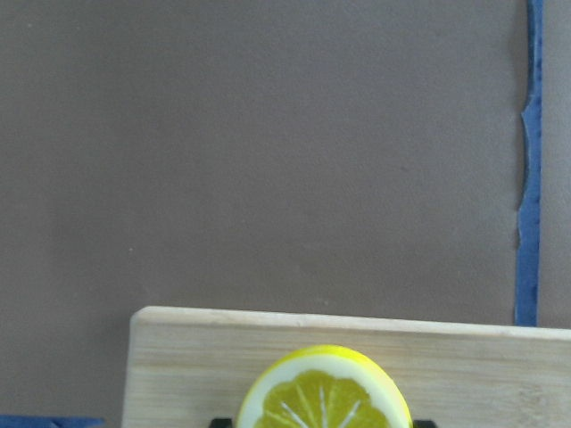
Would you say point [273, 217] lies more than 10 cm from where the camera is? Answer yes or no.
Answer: yes
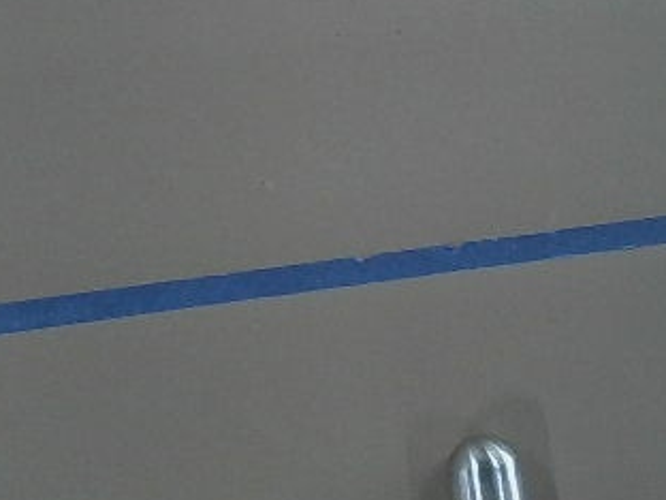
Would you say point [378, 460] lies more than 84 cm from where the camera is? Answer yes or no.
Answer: no
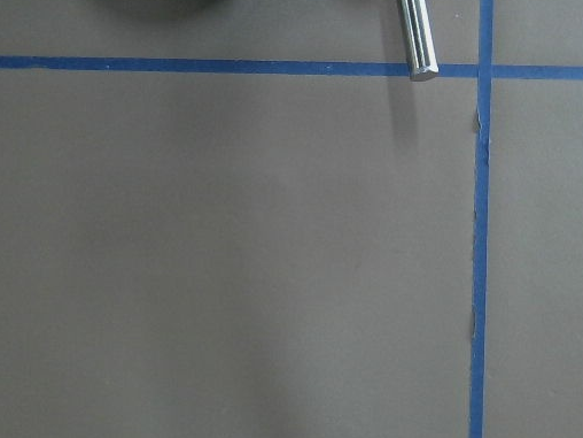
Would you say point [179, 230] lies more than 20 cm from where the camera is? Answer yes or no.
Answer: yes
